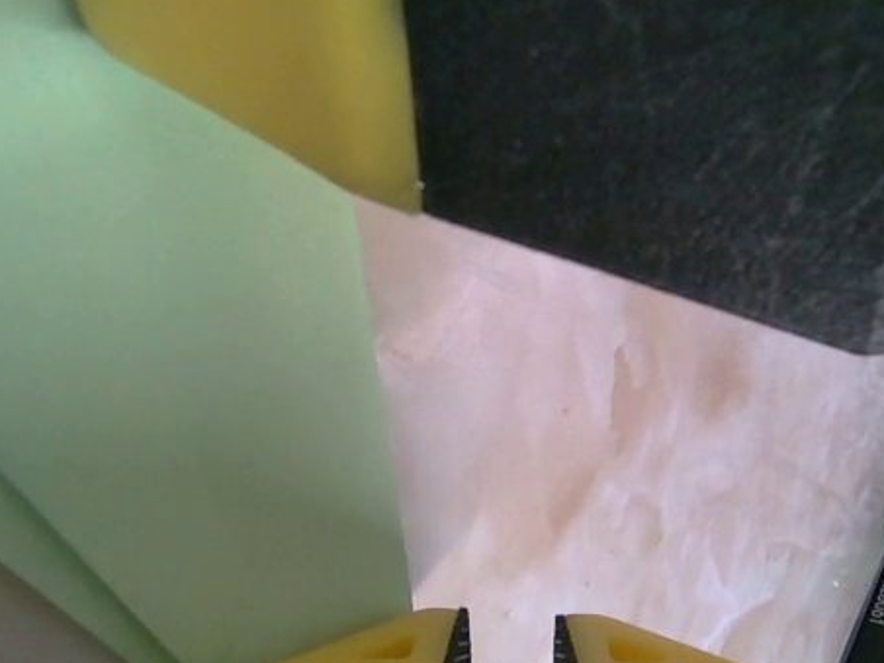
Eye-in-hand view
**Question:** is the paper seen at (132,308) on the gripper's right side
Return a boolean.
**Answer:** false

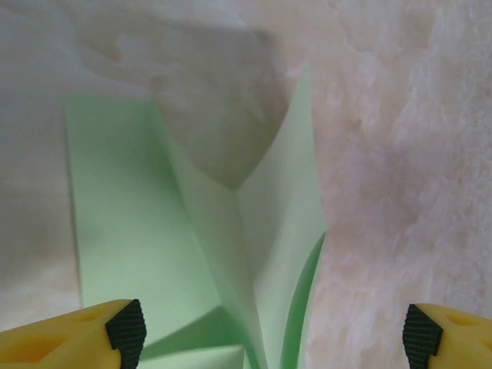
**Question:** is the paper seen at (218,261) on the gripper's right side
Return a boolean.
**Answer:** false

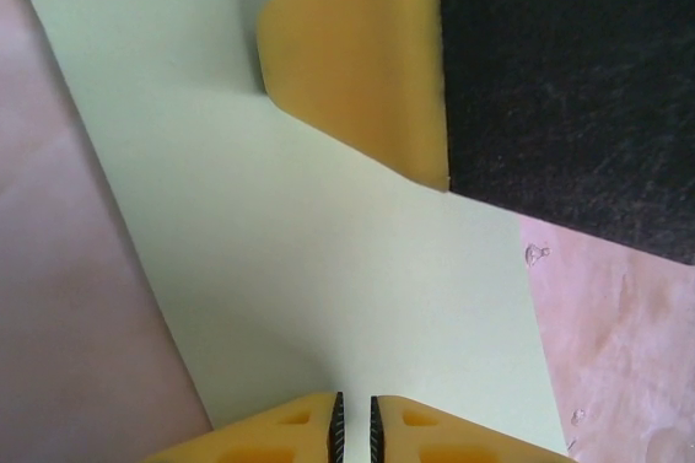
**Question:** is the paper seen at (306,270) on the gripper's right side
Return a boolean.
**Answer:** false

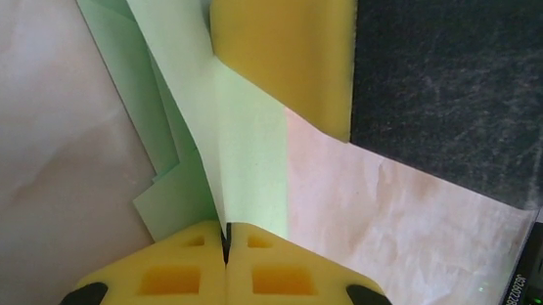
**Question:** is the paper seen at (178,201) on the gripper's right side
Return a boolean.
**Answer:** false

